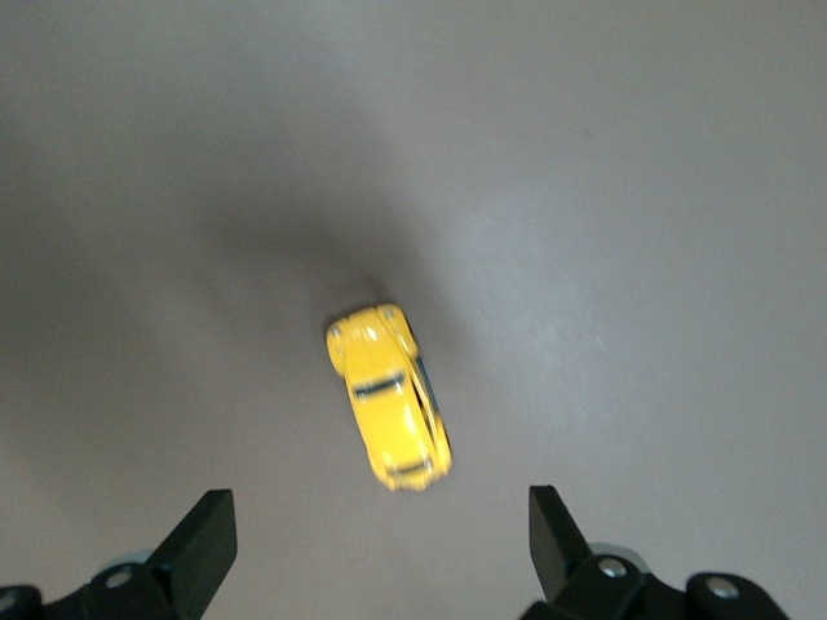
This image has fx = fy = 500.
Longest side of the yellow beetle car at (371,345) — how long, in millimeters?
100
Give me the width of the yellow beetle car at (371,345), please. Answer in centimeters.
4.1
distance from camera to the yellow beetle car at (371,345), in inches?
9.7
